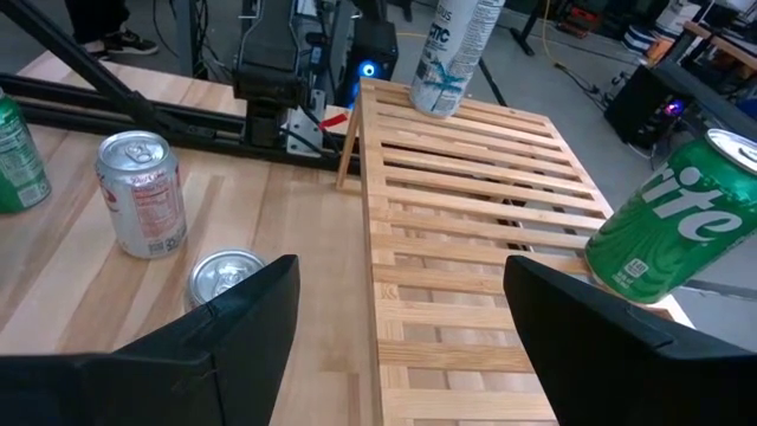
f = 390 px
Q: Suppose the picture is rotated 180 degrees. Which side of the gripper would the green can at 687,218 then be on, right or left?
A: Left
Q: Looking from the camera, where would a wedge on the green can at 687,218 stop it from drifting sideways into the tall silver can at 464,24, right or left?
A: Left
